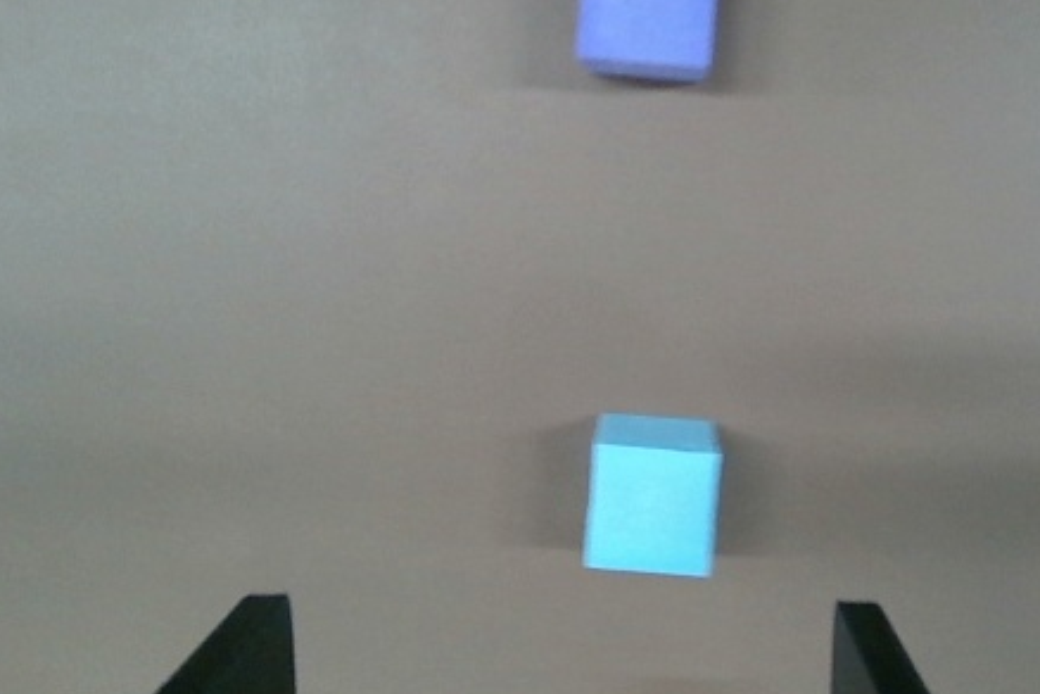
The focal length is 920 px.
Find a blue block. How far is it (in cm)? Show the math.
Location: (651, 497)
Edges: (648, 574), (660, 418)
Size in pixels = √((660 - 648)² + (574 - 418)²) = 156 px
Actual size ≈ 7.6 cm
Depth = focal length · actual size / size in pixels = 920 · 7.6 / 156 = 44.8 cm
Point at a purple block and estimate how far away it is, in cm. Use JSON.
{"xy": [647, 1], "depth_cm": 41.0}
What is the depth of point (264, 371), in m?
0.491
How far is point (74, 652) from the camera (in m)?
0.513
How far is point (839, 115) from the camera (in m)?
0.467
